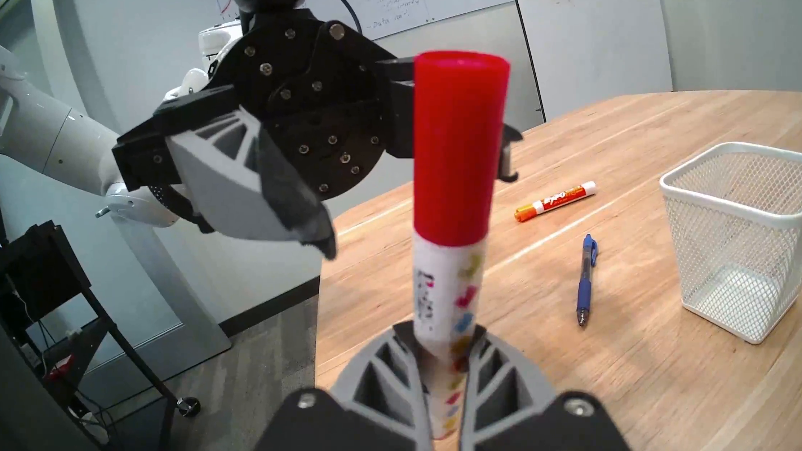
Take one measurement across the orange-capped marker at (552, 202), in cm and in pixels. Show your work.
True size ~ 12.3 cm
Opposite edges: (514, 217), (596, 186)
Size in pixels = sqrt((596 - 514)**2 + (217 - 186)**2) = 88 px
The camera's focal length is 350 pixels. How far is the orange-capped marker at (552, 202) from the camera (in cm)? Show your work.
Depth = focal length * true size / size in pixels = 350 * 12.3 / 88 = 48.9 cm
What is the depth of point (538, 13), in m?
1.842
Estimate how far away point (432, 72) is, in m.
0.061
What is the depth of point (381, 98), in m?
0.155
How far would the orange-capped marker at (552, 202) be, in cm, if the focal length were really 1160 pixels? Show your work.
Depth = focal length * true size / size in pixels = 1160 * 12.3 / 88 = 162.1 cm
